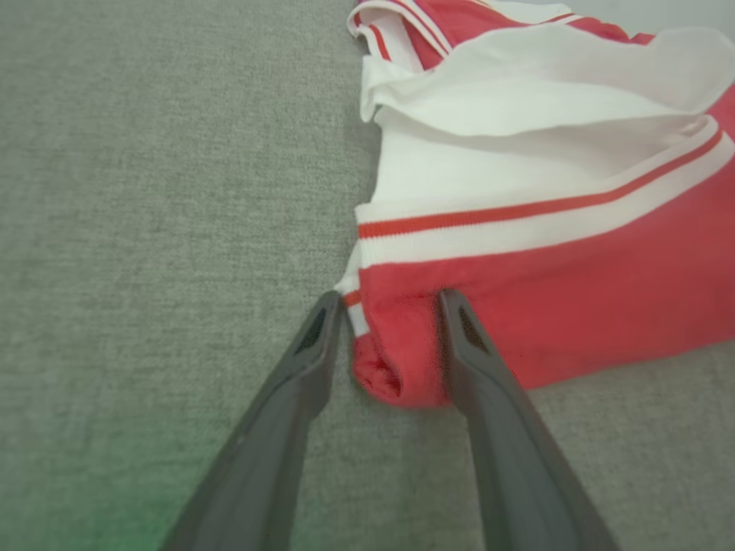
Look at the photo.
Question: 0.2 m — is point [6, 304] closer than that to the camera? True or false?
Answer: True.

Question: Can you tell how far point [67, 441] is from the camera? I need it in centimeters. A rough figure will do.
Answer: Approx. 8 cm.

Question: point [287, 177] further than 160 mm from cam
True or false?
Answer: False.

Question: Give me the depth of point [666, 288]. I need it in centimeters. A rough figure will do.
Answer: Approx. 12 cm.

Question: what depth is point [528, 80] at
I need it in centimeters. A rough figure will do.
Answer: Approx. 15 cm.

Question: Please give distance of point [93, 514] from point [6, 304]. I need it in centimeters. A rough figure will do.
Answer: Approx. 5 cm.

